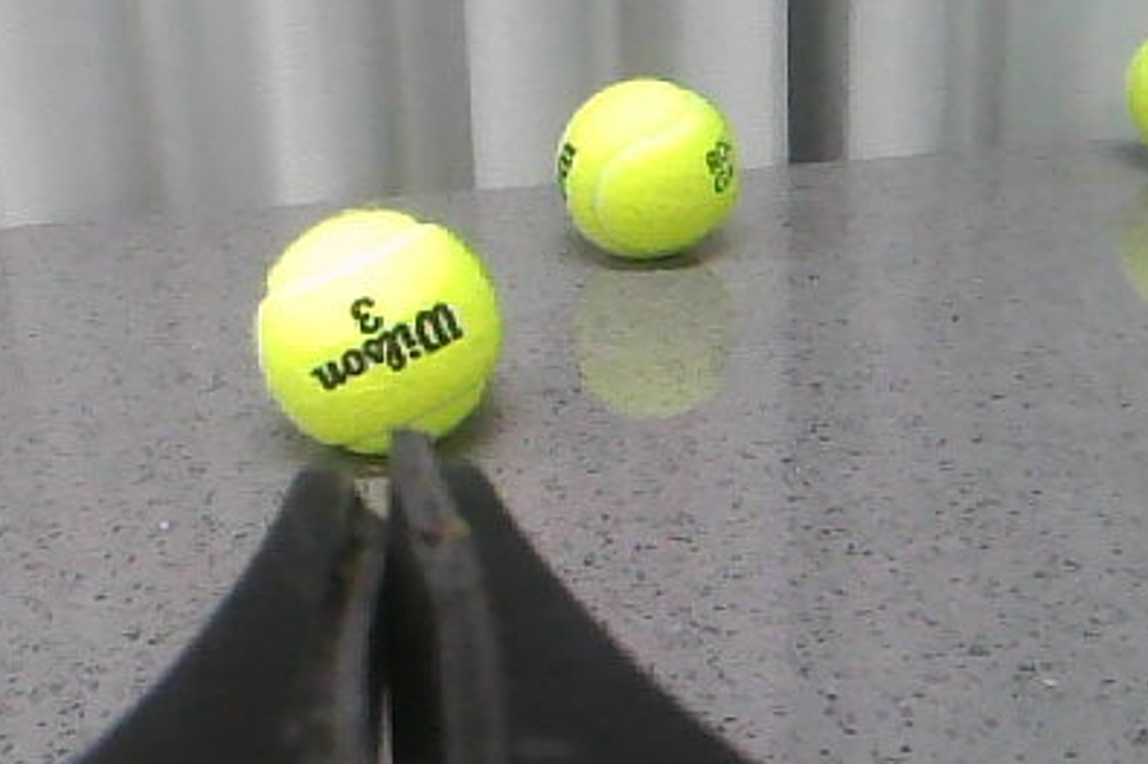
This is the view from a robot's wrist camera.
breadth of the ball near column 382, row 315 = 66 millimeters.
